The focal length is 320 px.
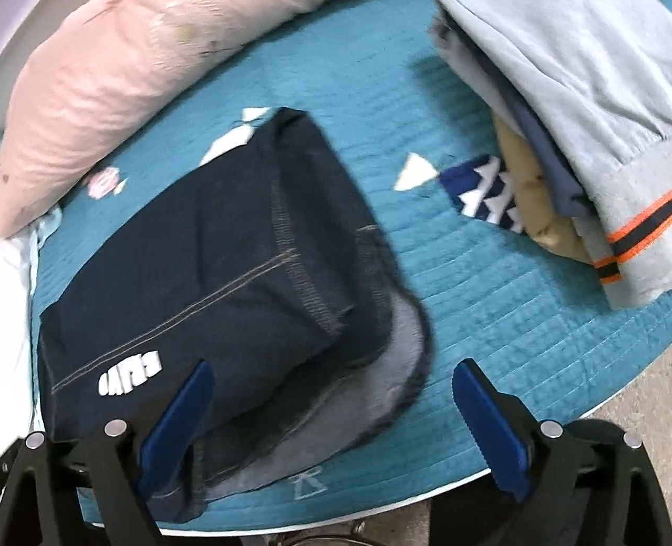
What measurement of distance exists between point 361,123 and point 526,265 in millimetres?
195

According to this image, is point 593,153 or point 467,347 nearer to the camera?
point 593,153

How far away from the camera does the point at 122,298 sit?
29.1 centimetres

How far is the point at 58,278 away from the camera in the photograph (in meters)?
0.411

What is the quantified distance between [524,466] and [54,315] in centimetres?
55.7

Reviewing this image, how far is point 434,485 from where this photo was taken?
17.4 cm

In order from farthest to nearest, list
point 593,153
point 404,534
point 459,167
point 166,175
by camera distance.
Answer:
point 404,534, point 166,175, point 459,167, point 593,153

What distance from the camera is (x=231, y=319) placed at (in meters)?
0.233

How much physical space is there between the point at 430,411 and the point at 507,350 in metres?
0.064

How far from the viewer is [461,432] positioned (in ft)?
0.590

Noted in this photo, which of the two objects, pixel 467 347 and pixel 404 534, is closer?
pixel 467 347

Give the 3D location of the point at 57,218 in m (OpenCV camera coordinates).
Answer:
(-0.551, -0.111, 0.460)

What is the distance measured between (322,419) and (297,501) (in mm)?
74

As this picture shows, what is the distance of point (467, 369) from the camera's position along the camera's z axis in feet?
0.329

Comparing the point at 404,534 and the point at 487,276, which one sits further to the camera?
the point at 404,534

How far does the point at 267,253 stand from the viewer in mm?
244

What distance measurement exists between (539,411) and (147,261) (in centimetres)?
36.2

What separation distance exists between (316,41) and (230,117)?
15.4 cm

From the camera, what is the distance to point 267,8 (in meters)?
0.325

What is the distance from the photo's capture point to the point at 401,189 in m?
0.246

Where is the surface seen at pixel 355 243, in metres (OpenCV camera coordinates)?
(0.013, -0.020, 0.225)

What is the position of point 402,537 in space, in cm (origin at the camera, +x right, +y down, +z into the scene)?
(14.2, 54.7, 49.9)

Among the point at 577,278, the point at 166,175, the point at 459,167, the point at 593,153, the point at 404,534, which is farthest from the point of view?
the point at 404,534
